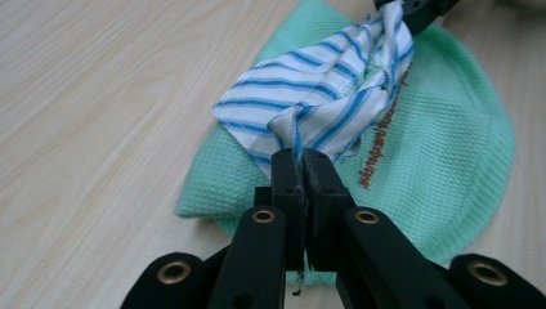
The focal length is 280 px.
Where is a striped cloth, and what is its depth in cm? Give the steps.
Location: (313, 94)
Edges: (237, 139), (410, 59)
Size in the image = √((410 - 237)² + (139 - 59)²) = 191 px
Actual size ≈ 8.6 cm
Distance = focal length · actual size / size in the image = 280 · 8.6 / 191 = 12.6 cm
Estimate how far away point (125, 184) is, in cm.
14.7
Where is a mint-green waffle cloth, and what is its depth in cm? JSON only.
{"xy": [438, 180], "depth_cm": 14.6}
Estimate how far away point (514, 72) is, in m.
0.19
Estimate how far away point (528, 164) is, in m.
0.15
